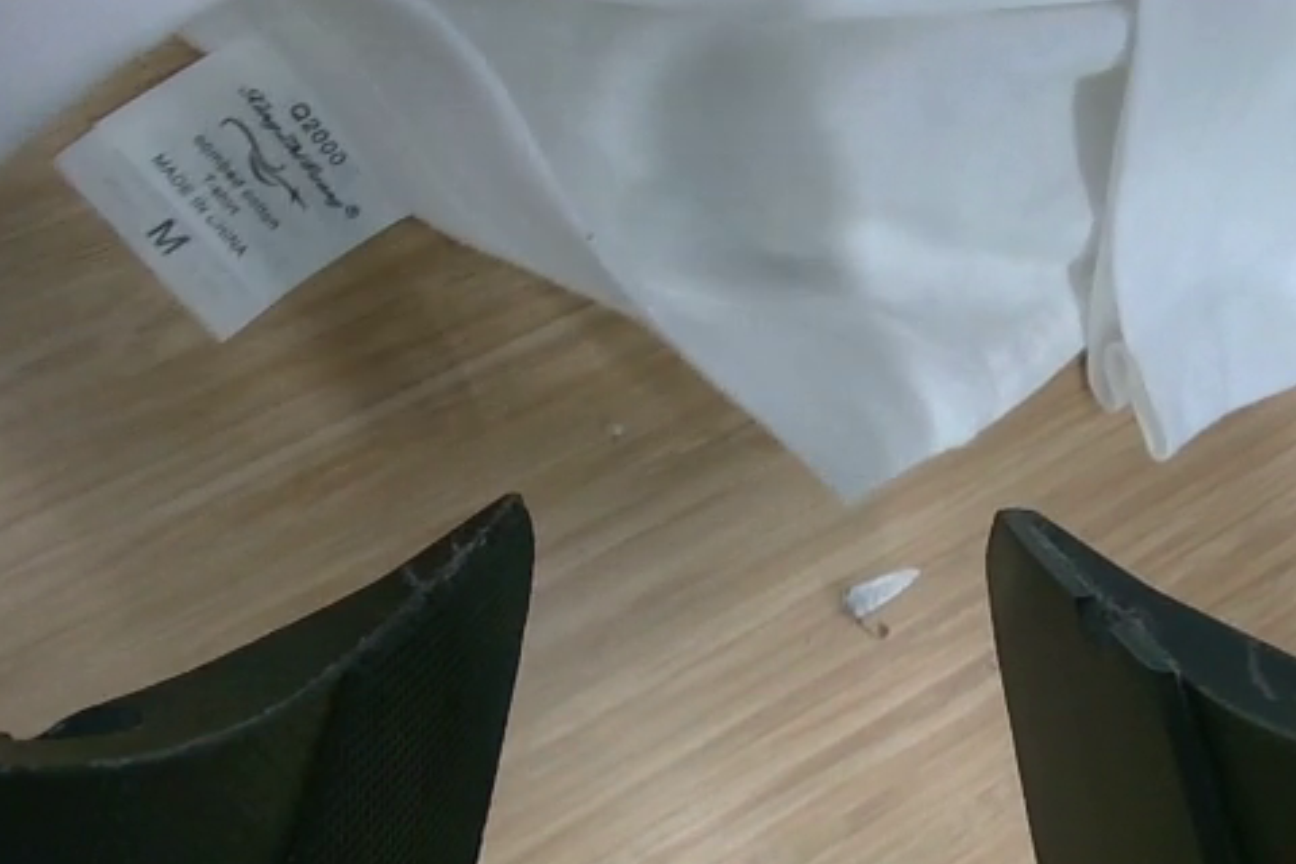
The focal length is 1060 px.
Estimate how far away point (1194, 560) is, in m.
0.23
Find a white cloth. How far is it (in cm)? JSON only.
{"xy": [768, 41], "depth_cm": 15.3}
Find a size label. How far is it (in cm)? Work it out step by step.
Location: (228, 174)
Edges: (132, 250), (330, 114)
Size in the image = √((330 − 132)² + (250 − 114)²) = 240 px
Physical size ≈ 3.0 cm
Distance from the camera = focal length × physical size / size in the image = 1060 × 3.0 / 240 = 13.2 cm
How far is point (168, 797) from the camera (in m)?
0.06
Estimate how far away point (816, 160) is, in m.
0.16
